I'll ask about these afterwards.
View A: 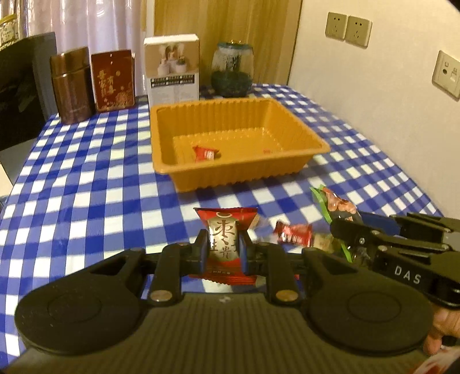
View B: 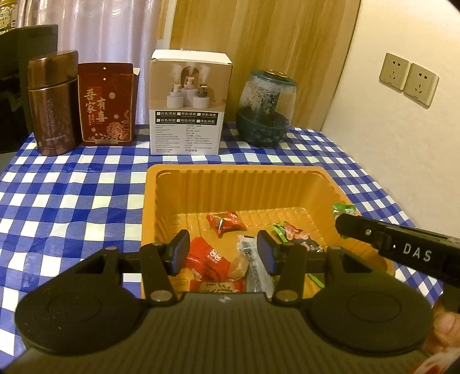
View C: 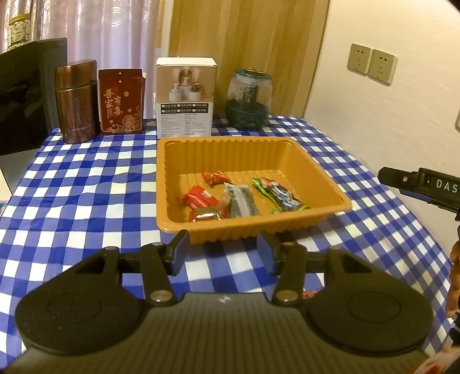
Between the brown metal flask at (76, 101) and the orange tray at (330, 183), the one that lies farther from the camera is the brown metal flask.
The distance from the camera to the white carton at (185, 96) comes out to 45 cm.
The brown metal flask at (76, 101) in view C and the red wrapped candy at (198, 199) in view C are 37 cm apart.
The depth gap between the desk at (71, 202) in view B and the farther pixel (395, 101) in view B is 13 cm.
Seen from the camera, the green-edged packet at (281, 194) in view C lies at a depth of 35 cm.
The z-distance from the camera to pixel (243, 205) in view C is 32 cm.
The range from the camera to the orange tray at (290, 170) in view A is 36 cm.
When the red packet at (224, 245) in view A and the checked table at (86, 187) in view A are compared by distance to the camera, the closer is the red packet.
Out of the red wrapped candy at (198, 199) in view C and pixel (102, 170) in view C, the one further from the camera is pixel (102, 170) in view C.
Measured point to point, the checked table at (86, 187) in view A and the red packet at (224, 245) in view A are 28 cm apart.
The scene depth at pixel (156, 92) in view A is 49 cm.
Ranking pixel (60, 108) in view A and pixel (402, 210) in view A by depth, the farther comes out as pixel (60, 108) in view A.
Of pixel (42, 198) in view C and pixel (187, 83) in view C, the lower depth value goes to pixel (42, 198) in view C.
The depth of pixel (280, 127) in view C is 66 cm.
